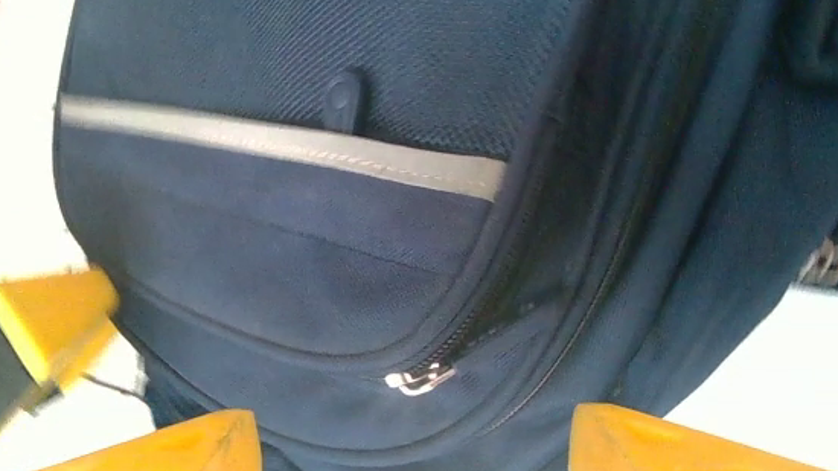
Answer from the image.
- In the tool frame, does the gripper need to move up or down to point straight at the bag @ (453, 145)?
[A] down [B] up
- [B] up
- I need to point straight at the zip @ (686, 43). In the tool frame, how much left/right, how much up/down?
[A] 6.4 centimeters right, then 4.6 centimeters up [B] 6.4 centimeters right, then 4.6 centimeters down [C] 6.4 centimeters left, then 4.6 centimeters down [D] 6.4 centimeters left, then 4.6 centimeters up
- [A] 6.4 centimeters right, then 4.6 centimeters up
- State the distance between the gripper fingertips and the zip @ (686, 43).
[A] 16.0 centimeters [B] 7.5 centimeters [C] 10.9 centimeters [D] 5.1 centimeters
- [C] 10.9 centimeters
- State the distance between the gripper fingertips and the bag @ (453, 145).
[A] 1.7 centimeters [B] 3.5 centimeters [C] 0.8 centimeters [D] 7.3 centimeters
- [D] 7.3 centimeters
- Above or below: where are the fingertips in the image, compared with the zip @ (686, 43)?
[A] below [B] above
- [A] below
